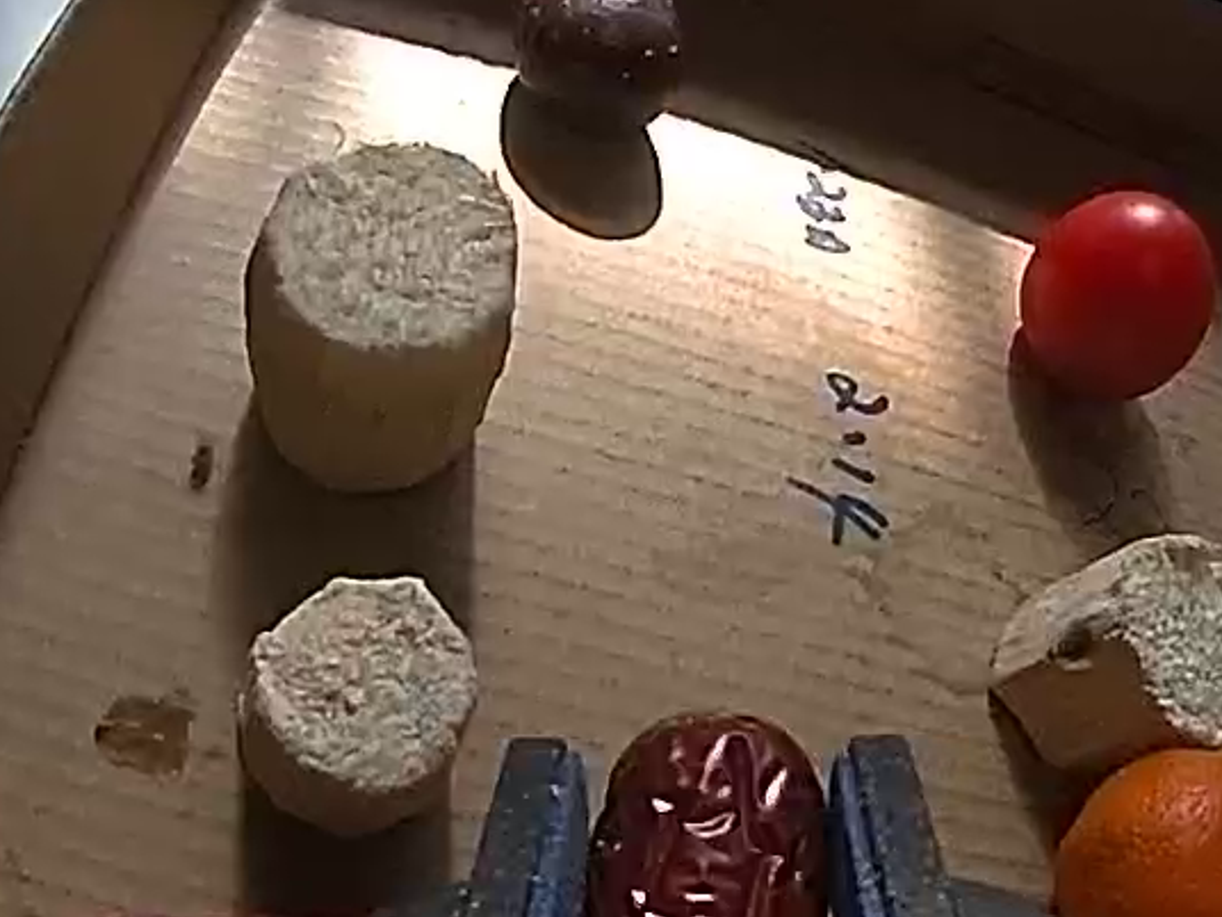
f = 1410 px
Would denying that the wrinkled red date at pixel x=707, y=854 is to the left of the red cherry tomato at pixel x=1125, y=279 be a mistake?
yes

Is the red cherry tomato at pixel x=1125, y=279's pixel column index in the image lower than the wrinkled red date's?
no

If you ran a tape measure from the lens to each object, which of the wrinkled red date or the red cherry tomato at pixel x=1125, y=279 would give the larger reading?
the red cherry tomato

